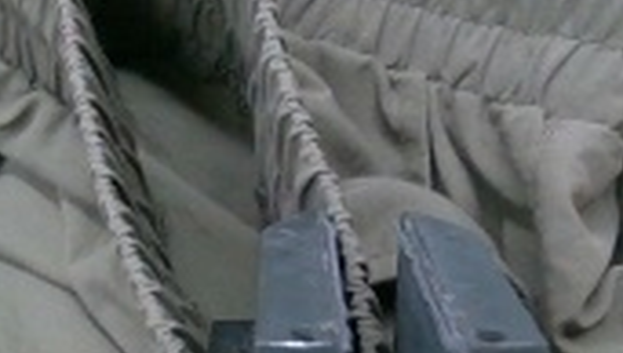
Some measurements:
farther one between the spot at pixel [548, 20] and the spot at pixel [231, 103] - the spot at pixel [231, 103]
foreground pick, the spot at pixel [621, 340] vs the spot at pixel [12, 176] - the spot at pixel [621, 340]
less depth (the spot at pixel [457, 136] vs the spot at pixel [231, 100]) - the spot at pixel [457, 136]
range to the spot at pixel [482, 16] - 0.173 m
